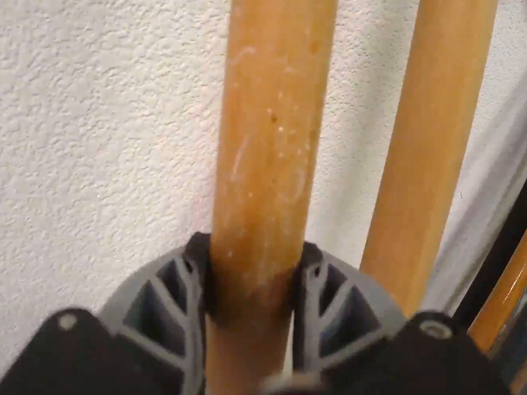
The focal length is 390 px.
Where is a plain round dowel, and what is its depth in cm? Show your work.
Position in the image: (458, 3)
Edges: (415, 26), (489, 39)
Size in pixels = √((489 - 415)² + (39 - 26)²) = 75 px
Real size ≈ 2.8 cm
Depth = focal length × real size / size in pixels = 390 × 2.8 / 75 = 14.6 cm
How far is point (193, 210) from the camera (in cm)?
22.2
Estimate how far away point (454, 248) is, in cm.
48.9
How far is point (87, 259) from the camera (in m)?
0.200
